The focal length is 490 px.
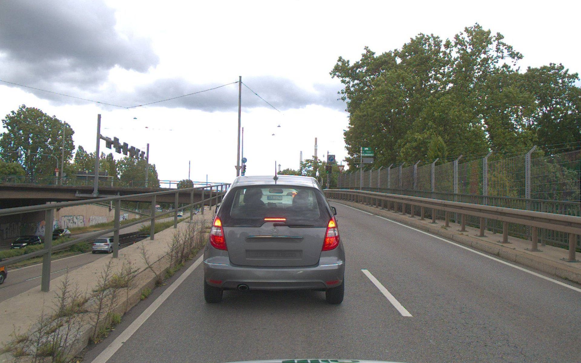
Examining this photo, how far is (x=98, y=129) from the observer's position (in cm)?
5451

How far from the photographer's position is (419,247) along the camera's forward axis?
11583mm

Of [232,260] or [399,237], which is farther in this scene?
[399,237]

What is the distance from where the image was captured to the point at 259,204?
7.34 meters

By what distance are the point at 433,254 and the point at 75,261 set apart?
3679 centimetres

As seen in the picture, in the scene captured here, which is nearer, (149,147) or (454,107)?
(454,107)

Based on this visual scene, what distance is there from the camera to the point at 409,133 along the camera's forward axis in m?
33.0

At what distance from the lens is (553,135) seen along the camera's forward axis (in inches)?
2249

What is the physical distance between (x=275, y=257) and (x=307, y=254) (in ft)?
1.22

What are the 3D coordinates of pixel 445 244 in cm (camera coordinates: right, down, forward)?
(371, 156, 1205)

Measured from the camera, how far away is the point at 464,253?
10702mm

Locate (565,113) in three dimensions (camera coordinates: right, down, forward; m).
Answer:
(30.70, -7.04, 55.48)

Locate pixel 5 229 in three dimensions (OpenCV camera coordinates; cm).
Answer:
(-3741, 624, 6317)

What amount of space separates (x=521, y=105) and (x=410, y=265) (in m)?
32.8

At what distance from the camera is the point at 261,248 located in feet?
18.7

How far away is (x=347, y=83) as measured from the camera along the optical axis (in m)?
43.5

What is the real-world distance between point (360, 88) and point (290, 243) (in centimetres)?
4264

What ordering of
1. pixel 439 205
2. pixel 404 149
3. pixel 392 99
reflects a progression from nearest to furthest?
pixel 439 205
pixel 404 149
pixel 392 99

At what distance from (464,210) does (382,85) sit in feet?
73.7

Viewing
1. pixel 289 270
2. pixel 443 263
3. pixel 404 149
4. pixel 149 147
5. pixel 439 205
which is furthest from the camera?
pixel 149 147

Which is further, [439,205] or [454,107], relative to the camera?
[454,107]

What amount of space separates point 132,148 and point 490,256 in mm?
63083

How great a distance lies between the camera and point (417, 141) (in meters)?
31.8
